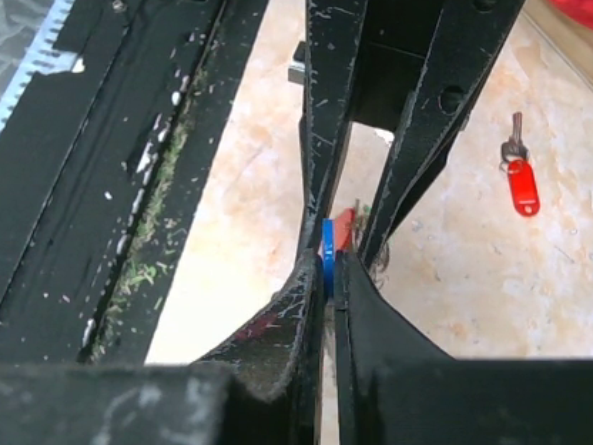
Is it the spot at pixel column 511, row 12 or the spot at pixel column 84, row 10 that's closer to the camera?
the spot at pixel column 511, row 12

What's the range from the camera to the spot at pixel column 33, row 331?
39.1 centimeters

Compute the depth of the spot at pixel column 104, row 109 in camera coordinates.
44.7 centimeters

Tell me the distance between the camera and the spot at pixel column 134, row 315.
40.9 centimeters

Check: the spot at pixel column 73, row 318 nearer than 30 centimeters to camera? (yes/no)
no

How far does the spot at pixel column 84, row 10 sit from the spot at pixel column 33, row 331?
26.2 centimeters

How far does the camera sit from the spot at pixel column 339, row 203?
43.3 centimeters

